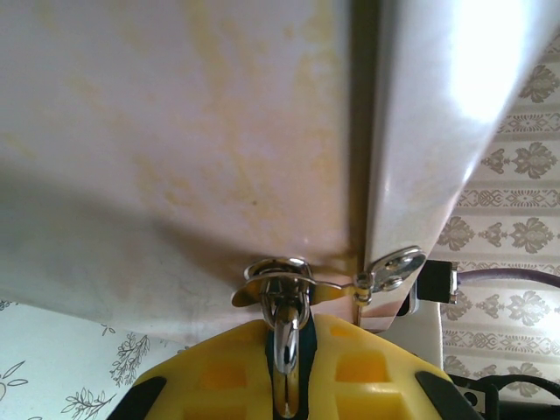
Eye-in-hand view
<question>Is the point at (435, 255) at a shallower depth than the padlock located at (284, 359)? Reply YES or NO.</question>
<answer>NO</answer>
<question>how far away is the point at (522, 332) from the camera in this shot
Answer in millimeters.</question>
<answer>roughly 652 millimeters</answer>
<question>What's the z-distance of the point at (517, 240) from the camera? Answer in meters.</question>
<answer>roughly 0.644 meters</answer>
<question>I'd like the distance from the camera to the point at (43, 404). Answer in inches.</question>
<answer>roughly 4.8 inches</answer>
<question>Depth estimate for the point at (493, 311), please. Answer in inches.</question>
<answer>roughly 26.0 inches</answer>
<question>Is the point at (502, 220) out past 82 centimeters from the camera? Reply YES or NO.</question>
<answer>NO</answer>
